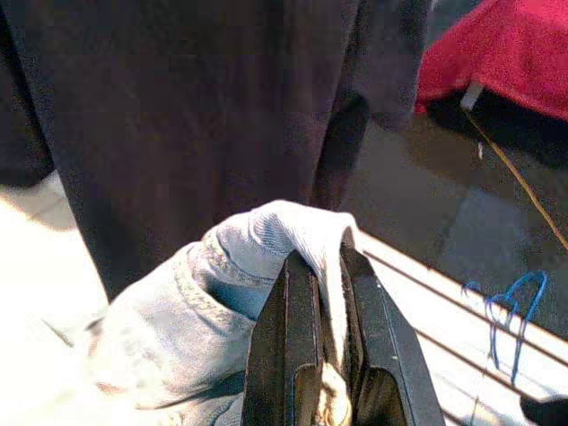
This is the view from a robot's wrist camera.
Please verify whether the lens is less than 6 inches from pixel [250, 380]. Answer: yes
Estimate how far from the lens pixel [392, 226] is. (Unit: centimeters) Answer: 95.6 centimeters
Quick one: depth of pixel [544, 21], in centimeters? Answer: 92.9 centimeters
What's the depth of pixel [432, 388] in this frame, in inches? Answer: 2.5 inches
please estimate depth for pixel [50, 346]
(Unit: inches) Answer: 28.5 inches
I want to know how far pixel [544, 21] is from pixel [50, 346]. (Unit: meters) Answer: 1.412 meters
